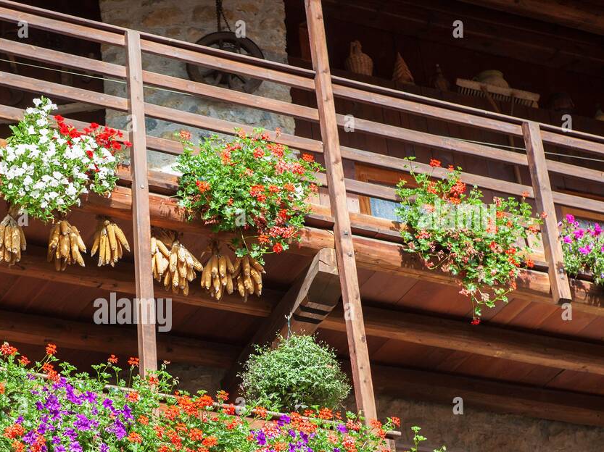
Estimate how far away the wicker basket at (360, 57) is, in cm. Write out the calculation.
Endpoints: (359, 41), (359, 75)
Physical size ≈ 31.9 cm
Size in pixels = 75 - 41 = 34 px
Focal length ≈ 1290 px
Depth = focal length · physical size / size in pixels = 1290 · 31.9 / 34 = 1210.3 cm
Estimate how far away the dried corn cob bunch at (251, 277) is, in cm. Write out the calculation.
Endpoints: (245, 255), (245, 300)
Physical size ≈ 30.3 cm
Size in pixels = 300 - 255 = 45 px
Depth = focal length · physical size / size in pixels = 1290 · 30.3 / 45 = 868.6 cm
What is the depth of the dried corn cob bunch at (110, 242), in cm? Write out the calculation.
Endpoints: (106, 217), (106, 266)
Physical size ≈ 32.6 cm
Size in pixels = 266 - 217 = 49 px
Depth = focal length · physical size / size in pixels = 1290 · 32.6 / 49 = 858.2 cm
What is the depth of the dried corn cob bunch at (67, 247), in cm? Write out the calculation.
Endpoints: (64, 218), (64, 270)
Physical size ≈ 33.5 cm
Size in pixels = 270 - 218 = 52 px
Depth = focal length · physical size / size in pixels = 1290 · 33.5 / 52 = 831.1 cm
